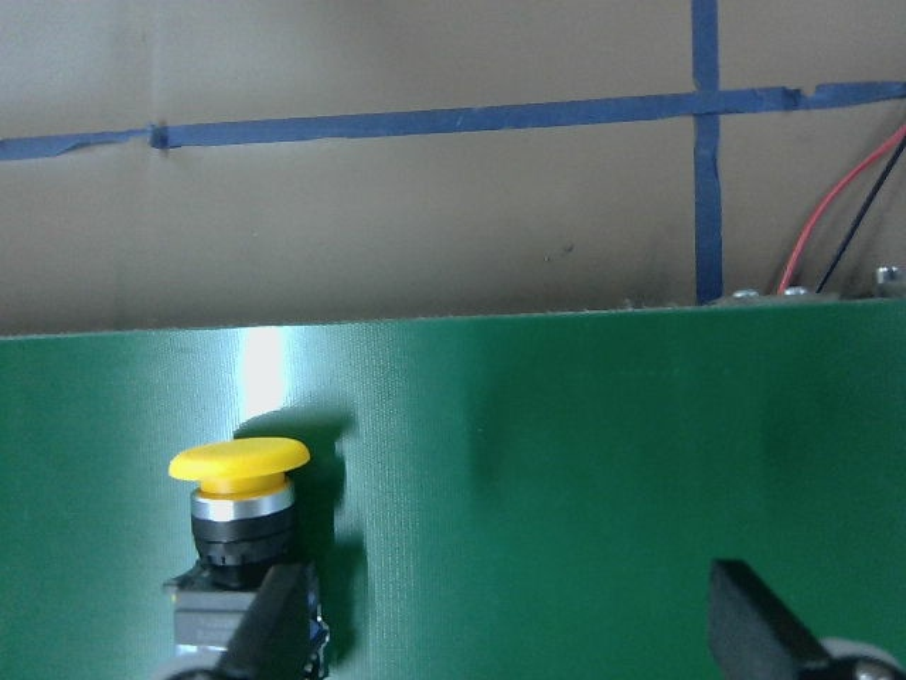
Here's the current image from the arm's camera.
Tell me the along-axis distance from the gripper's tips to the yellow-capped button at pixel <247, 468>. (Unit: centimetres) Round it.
Approximately 4 cm
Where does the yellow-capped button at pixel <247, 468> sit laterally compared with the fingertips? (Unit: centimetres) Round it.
7 cm to the left
